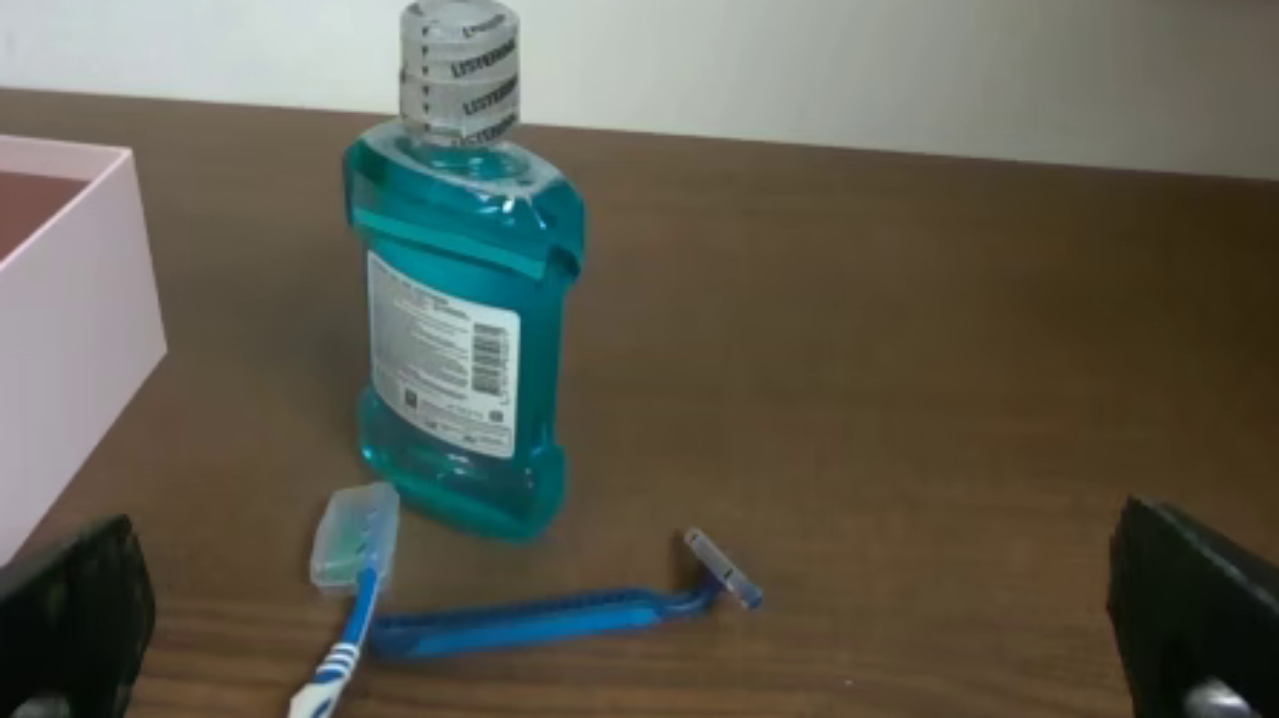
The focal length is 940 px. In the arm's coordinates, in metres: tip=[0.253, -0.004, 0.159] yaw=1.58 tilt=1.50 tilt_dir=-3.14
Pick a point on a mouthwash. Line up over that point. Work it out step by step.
Mouthwash: pixel (467, 211)
Going straight down, the gripper lands: below the image
Error right in the image ≈ -0.032 m
Error up in the image ≈ 0.157 m
Image right, in the arm's axes = (cos(yaw), sin(yaw)) = (cos(1.58), sin(1.58)) = (-0.009, 1.000)
Image up, in the arm's axes = (-sin(yaw), cos(yaw)) = (-1.000, -0.009)
Move = error right × image right + error up × image up = -0.032 × (-0.009, 1.000) + 0.157 × (-1.000, -0.009) = (-0.157, -0.033) m
New position = tip + move = (0.253, -0.004) + (-0.157, -0.033) = (0.096, -0.037) m
Distance to move = √((-0.157)² + (-0.033)²) = 0.160 m
Lined up to begin with (within 0.02 m)? 0.160 ≥ 0.02, so no
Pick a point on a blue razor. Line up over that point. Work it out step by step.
Blue razor: pixel (441, 633)
Going straight down, the gripper lands: below the image
Error right in the image ≈ -0.032 m
Error up in the image ≈ 0.114 m
Image right, in the arm's axes = (cos(yaw), sin(yaw)) = (cos(1.58), sin(1.58)) = (-0.009, 1.000)
Image up, in the arm's axes = (-sin(yaw), cos(yaw)) = (-1.000, -0.009)
Move = error right × image right + error up × image up = -0.032 × (-0.009, 1.000) + 0.114 × (-1.000, -0.009) = (-0.114, -0.033) m
New position = tip + move = (0.253, -0.004) + (-0.114, -0.033) = (0.139, -0.037) m
Distance to move = √((-0.114)² + (-0.033)²) = 0.119 m
Lined up to begin with (within 0.02 m)? 0.119 ≥ 0.02, so no
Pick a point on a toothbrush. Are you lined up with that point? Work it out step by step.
Toothbrush: pixel (357, 532)
Going straight down, the gripper lands: below the image
Error right in the image ≈ -0.064 m
Error up in the image ≈ 0.150 m
Image right, in the arm's axes = (cos(yaw), sin(yaw)) = (cos(1.58), sin(1.58)) = (-0.009, 1.000)
Image up, in the arm's axes = (-sin(yaw), cos(yaw)) = (-1.000, -0.009)
Move = error right × image right + error up × image up = -0.064 × (-0.009, 1.000) + 0.150 × (-1.000, -0.009) = (-0.149, -0.065) m
New position = tip + move = (0.253, -0.004) + (-0.149, -0.065) = (0.104, -0.069) m
Distance to move = √((-0.149)² + (-0.065)²) = 0.163 m
Lined up (within 0.02 m)? 0.163 ≥ 0.02, so no
